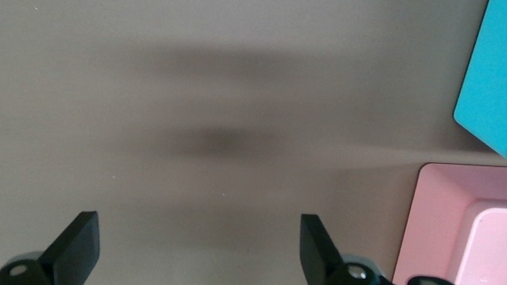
Compute the left/right, up/down and forward/back components of the move to the blue bin at (485, 73), in the hand frame. [meters] Round it. right 0.26 / up 0.06 / forward 0.16
